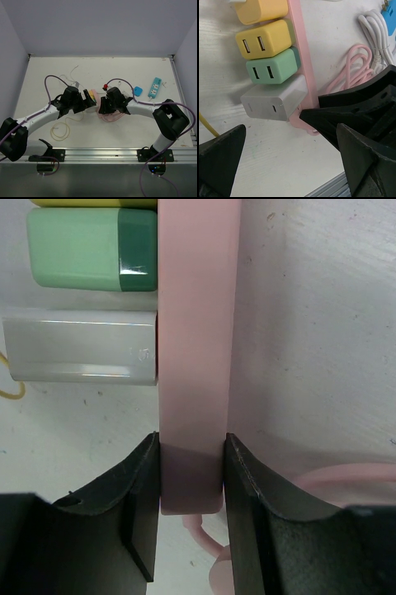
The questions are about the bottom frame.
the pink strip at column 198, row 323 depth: 11.2 centimeters.
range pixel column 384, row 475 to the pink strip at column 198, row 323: 10.4 centimeters.
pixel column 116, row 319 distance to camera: 11.2 centimeters.
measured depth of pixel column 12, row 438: 25.4 centimeters.
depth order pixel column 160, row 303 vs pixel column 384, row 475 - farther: Pixel column 384, row 475.
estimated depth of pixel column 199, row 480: 13.2 centimeters.
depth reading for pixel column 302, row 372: 14.4 centimeters.
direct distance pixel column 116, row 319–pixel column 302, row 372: 8.2 centimeters.
